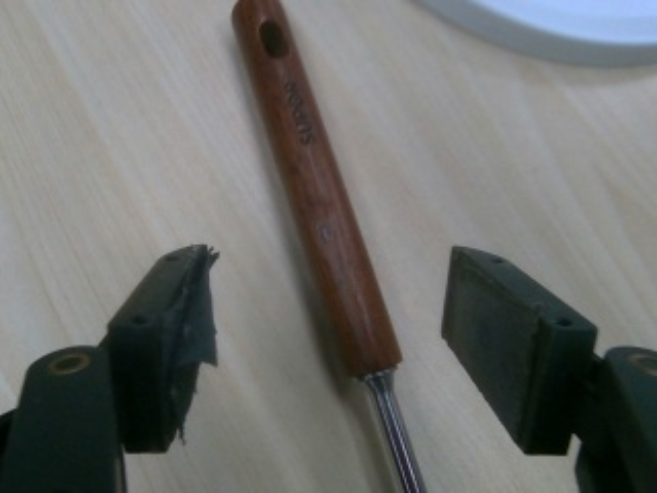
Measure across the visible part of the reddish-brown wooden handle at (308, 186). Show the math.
True size ≈ 1.5 cm
Endpoints: (288, 193), (339, 176)
Size in pixels = √((339 − 288)² + (193 − 176)²) = 54 px
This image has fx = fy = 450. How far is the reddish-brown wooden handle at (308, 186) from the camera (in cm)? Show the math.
Depth = focal length × true size / size in pixels = 450 × 1.5 / 54 = 12.5 cm
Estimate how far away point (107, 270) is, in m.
0.138
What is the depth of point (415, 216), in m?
0.148
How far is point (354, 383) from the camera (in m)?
0.137
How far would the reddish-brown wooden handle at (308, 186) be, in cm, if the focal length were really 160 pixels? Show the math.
Depth = focal length × true size / size in pixels = 160 × 1.5 / 54 = 4.4 cm
